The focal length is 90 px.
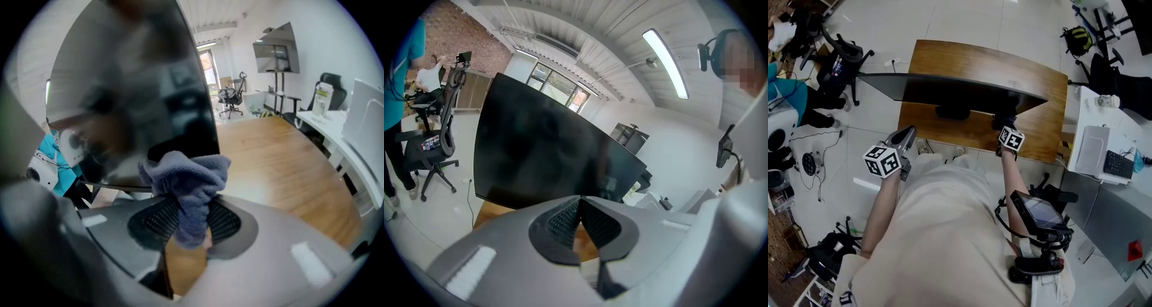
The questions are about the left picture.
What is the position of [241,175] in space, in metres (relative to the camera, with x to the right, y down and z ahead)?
(0.134, 0.070, 0.231)

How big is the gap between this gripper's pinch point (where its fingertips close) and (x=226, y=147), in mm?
272

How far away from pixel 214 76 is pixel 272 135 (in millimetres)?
5272

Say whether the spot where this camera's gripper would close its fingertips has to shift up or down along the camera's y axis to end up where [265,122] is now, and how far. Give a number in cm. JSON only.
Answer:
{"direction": "up", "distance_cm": 19.2}

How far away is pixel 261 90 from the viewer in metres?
1.95

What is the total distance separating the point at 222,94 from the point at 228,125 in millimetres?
1853

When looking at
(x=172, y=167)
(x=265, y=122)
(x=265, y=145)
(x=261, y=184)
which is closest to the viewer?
(x=172, y=167)

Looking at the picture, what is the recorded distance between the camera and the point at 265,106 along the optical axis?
203.2cm

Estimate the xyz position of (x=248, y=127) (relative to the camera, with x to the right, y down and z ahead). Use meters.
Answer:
(0.261, -0.113, 0.387)

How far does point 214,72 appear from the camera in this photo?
3.68m

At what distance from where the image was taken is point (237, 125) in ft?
1.39

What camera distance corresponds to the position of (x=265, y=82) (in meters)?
1.67

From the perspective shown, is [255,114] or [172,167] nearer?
[172,167]

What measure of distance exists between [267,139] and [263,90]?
2848 mm

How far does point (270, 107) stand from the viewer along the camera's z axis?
6.120 ft

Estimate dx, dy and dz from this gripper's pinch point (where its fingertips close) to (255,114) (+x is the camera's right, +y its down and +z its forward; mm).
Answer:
(1531, -925, 1765)

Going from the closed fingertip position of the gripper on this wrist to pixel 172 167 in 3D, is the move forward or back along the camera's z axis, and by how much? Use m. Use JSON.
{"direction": "back", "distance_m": 0.024}

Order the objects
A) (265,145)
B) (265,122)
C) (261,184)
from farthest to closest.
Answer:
1. (265,122)
2. (265,145)
3. (261,184)

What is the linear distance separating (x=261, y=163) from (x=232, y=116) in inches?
87.59

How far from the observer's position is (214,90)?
14.203ft

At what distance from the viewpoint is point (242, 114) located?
2046 millimetres

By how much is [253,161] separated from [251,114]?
2325mm

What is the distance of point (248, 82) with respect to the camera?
246.7cm

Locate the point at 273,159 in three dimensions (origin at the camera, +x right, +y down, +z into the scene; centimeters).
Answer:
(24.4, 2.7, 22.3)

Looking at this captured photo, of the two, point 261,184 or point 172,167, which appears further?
point 261,184

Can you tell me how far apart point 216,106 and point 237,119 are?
1.48 meters
